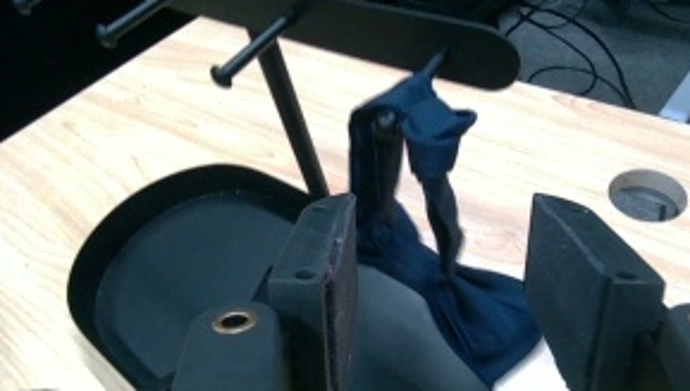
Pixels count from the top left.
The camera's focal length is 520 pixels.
camera to the black rack at (287, 10) distance pls
=> About 8.0 inches.
Let me know the depth of the black oval tray at (134, 280).
=> About 14.8 inches.
So how far away from us is the surface at (428, 110) in this picture?
=> About 5.8 inches.
Determine the distance from the black rack at (287, 10) to the black oval tray at (134, 280).
=> About 9.8 inches.
How far back from the lens is the surface at (328, 165)?
=> About 16.6 inches.
